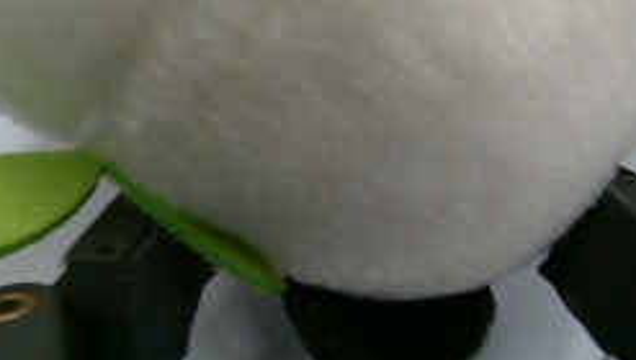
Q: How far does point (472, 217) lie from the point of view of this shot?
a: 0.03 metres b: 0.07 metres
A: b
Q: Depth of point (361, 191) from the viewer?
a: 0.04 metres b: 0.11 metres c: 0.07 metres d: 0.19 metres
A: c
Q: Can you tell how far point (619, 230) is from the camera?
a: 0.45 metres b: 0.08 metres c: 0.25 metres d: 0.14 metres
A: b
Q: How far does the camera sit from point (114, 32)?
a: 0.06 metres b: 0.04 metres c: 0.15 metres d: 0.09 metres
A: a
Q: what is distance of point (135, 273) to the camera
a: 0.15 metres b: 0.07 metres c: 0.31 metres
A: b
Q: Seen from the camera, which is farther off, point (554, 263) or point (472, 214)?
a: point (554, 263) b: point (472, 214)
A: a
